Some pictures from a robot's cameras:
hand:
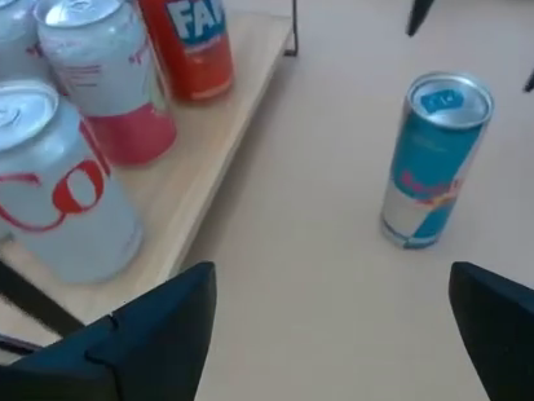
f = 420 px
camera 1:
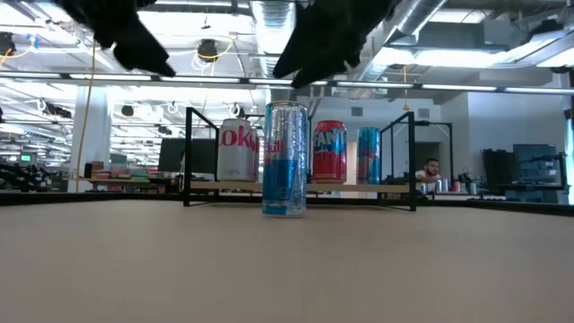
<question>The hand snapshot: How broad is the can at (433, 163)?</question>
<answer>0.049 m</answer>
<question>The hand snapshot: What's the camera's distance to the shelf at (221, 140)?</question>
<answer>0.363 m</answer>
